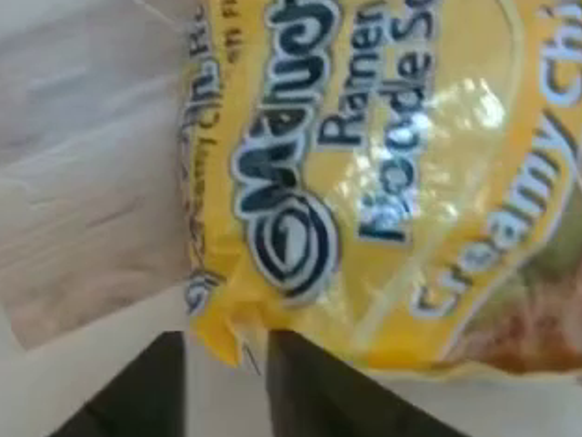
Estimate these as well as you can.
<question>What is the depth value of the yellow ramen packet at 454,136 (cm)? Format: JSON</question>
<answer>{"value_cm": 11.5}</answer>
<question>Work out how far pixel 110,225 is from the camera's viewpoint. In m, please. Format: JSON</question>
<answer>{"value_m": 0.146}</answer>
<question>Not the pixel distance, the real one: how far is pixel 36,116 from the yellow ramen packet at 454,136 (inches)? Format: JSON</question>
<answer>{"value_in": 3.8}</answer>
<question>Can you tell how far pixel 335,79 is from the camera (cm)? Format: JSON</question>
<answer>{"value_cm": 11.3}</answer>
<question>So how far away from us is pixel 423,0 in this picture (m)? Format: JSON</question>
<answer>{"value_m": 0.116}</answer>
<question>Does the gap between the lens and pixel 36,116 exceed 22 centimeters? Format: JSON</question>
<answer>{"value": false}</answer>
